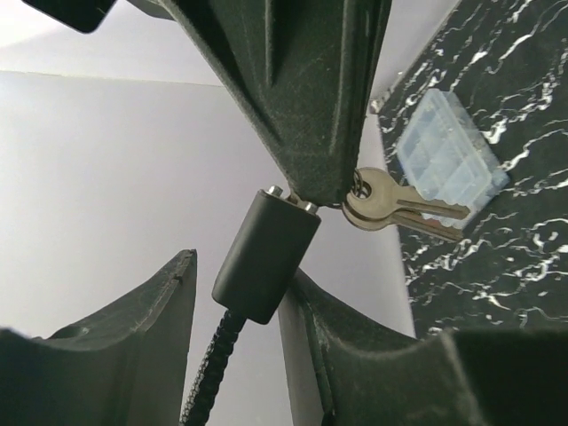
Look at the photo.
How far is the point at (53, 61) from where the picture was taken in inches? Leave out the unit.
29.7
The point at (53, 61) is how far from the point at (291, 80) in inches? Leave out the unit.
33.9
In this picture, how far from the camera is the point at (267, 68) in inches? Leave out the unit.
4.1
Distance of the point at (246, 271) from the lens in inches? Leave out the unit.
3.8
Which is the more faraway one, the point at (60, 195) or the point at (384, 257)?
point at (384, 257)
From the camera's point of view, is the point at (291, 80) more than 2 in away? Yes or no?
yes
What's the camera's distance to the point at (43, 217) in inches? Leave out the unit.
26.8
